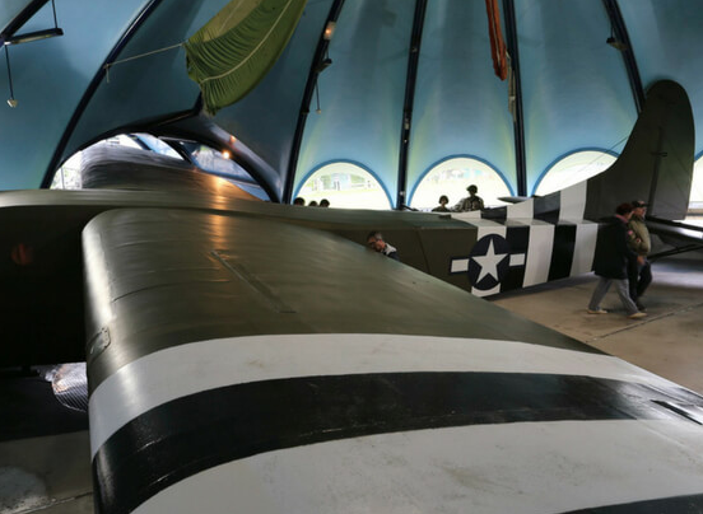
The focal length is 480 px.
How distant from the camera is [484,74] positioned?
1684 cm

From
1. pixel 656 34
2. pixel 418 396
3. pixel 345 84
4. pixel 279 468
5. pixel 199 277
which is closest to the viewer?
pixel 279 468

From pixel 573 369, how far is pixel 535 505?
984 millimetres

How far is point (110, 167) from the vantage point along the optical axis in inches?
285

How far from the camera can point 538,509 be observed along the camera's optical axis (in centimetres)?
75

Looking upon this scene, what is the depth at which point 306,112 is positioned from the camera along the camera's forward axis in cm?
1720

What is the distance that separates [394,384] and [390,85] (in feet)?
57.1

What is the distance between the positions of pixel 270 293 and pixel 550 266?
586 centimetres

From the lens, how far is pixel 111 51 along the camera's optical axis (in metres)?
13.0

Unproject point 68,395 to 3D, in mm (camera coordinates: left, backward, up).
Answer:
(2580, -4441, -1276)

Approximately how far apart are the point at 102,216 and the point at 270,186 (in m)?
15.1

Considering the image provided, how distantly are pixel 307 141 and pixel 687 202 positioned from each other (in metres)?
13.3

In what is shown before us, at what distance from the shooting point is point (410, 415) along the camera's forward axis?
1061mm

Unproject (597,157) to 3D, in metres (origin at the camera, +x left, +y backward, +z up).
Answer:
(-8.63, -16.59, 3.45)

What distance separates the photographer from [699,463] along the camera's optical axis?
96 centimetres

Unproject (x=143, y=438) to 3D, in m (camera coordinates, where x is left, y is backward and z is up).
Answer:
(0.42, -0.97, -0.37)

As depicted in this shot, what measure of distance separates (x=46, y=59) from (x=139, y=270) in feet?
42.0

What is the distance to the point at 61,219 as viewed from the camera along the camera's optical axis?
3.63 meters

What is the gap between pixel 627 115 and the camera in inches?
604

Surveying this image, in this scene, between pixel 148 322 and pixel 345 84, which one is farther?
pixel 345 84

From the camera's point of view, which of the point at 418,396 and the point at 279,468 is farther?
the point at 418,396

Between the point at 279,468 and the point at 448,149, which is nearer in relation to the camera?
the point at 279,468

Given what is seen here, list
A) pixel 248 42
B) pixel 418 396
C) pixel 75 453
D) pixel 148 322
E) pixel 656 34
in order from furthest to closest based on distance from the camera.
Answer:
pixel 656 34 → pixel 248 42 → pixel 75 453 → pixel 148 322 → pixel 418 396
